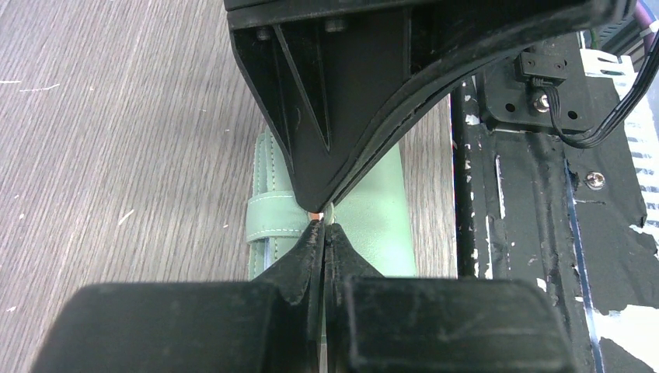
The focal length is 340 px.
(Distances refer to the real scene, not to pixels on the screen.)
Between the point at (147, 235) and the point at (82, 31), the distance is 0.142 m.
Between the point at (452, 28) and the point at (603, 185), the one that comes first in depth is the point at (452, 28).
From where the picture was taken, the point at (82, 31) is about 0.208 m away.
